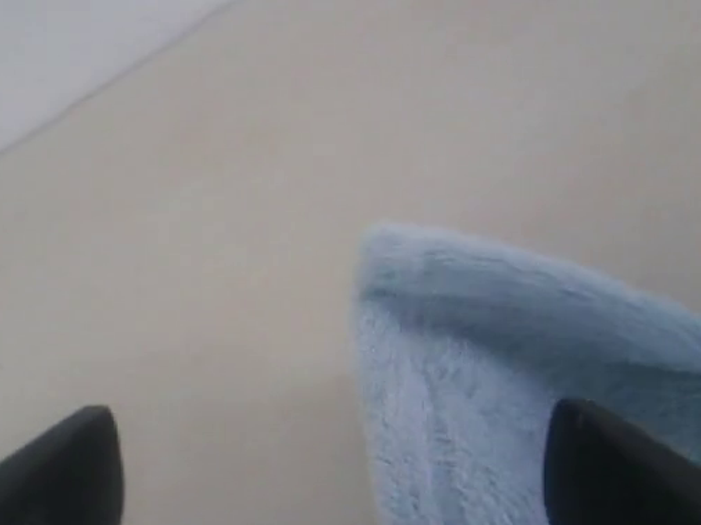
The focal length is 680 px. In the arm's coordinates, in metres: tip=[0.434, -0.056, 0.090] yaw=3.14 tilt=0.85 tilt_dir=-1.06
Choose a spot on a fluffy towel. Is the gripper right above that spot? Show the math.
Fluffy towel: pixel (478, 333)
Going straight down, the gripper lands at: (518, 515)
Offset right in the picture ~ -0.008 m
Offset up in the picture ~ 0.061 m
Picture right, in the arm's axes = (cos(yaw), sin(yaw)) = (cos(3.14), sin(3.14)) = (-1.000, 0.002)
Picture up, in the arm's axes = (-sin(yaw), cos(yaw)) = (-0.002, -1.000)
Move = offset right * picture right + offset up * picture up = -0.008 * (-1.000, 0.002) + 0.061 * (-0.002, -1.000) = (0.008, -0.061) m
Goal = tip + move = (0.434, -0.056) + (0.008, -0.061) = (0.442, -0.117) m
Distance to move = sqrt(0.008**2 + (-0.061)**2) = 0.062 m
Lined up (within 0.02 m)? 0.062 >= 0.02, so no
